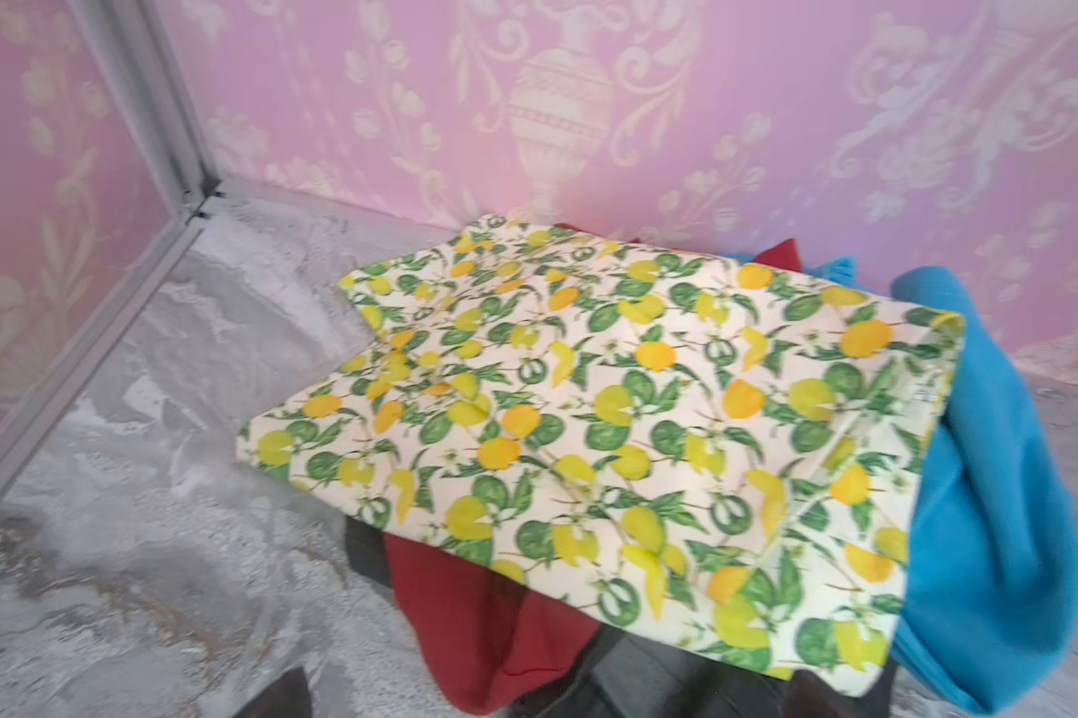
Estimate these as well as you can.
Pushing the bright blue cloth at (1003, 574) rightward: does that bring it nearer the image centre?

no

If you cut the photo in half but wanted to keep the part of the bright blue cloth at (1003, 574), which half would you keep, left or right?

right

